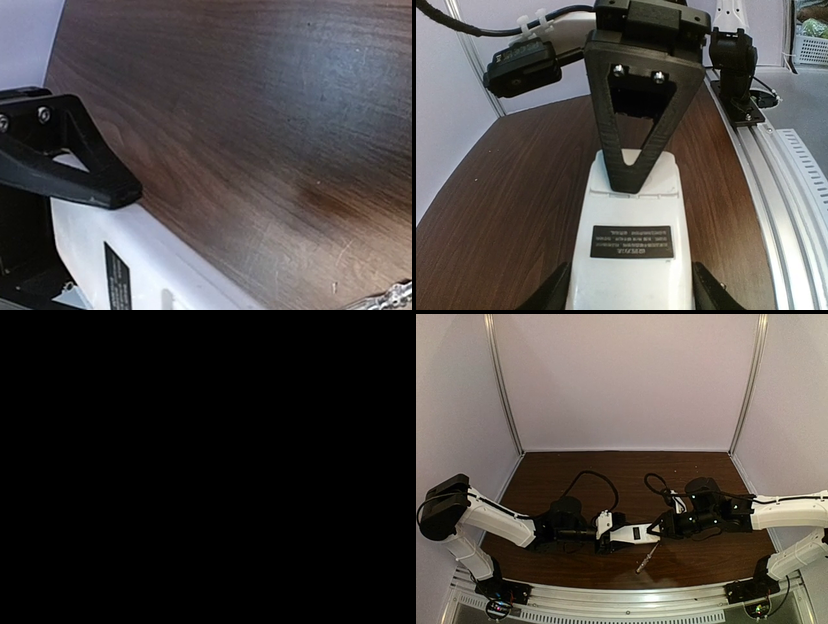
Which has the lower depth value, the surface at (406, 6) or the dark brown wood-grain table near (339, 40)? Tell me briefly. That's the surface at (406, 6).
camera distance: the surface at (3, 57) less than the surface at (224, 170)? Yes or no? no
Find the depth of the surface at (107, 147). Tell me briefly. 147 mm from the camera.
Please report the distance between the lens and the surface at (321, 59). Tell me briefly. I'd estimate 225 mm.
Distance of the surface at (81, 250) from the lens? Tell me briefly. The depth is 137 mm.
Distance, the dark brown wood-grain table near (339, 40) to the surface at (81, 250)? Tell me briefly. They're about 181 mm apart.
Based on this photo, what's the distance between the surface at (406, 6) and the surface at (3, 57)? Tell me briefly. About 623 mm, straight-line.
